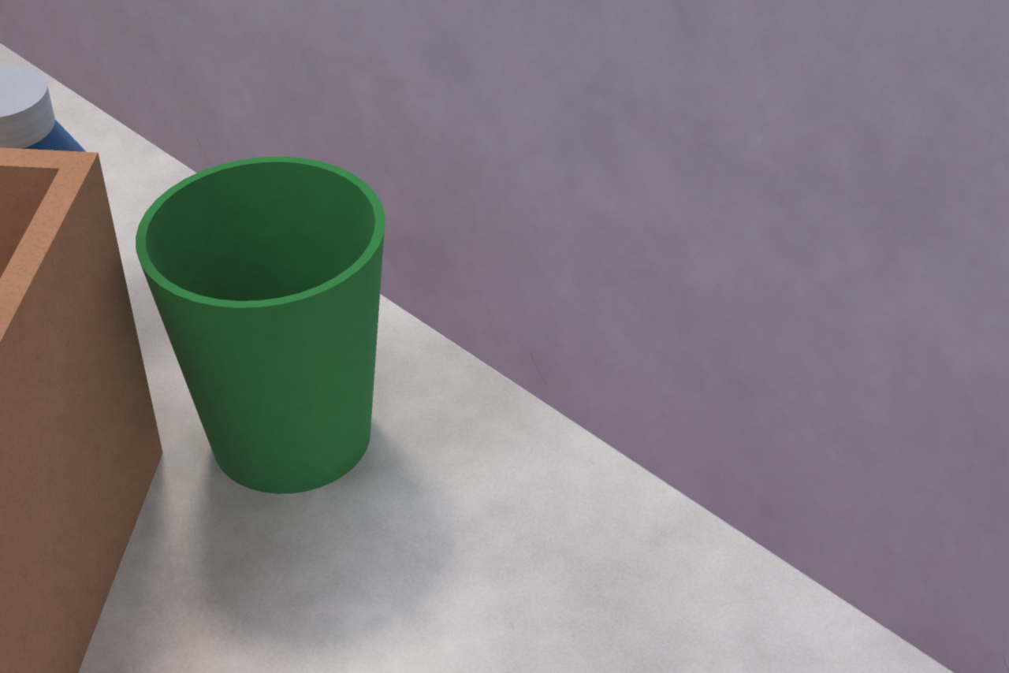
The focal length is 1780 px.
| depth diff the spot at <478, 131> - the spot at <377, 368> | 0.337m. |
| the cup at <277, 353> distance from viewpoint | 0.520m. |
| the spot at <915, 173> depth | 0.736m. |
| estimated depth of the spot at <341, 159> | 1.070m. |
| distance camera to the spot at <776, 474> | 0.906m. |
| Euclidean the cup at <277, 353>–the spot at <320, 443> | 0.047m. |
